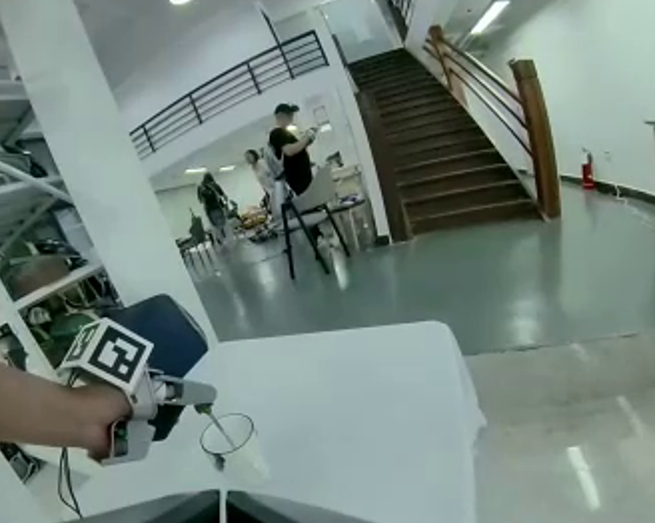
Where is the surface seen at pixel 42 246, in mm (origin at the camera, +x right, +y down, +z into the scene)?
(-1294, -163, 1044)

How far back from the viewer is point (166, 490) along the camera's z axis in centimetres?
33.7

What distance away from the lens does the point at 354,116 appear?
283.1 cm

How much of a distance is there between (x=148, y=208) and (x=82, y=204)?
0.276 meters

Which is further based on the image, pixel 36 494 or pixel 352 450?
pixel 36 494

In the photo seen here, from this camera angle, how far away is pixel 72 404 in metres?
0.219

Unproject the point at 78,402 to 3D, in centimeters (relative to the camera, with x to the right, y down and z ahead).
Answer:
(-26.2, 14.1, 22.4)

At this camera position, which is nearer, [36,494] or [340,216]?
[36,494]

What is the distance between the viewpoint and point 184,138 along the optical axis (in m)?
6.704

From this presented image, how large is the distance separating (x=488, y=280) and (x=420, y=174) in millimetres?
1929

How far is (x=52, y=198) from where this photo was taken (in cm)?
115.7

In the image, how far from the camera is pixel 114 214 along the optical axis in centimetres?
103.6

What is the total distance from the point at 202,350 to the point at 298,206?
162.3 cm

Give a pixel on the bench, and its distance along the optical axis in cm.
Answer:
(374, 406), 47.1 cm

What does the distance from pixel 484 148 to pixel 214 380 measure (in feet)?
12.484

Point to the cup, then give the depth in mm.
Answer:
(228,436), 349 mm

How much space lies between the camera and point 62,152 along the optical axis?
3.061 feet

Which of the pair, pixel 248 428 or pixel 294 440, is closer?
pixel 248 428

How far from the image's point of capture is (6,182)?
0.785 m
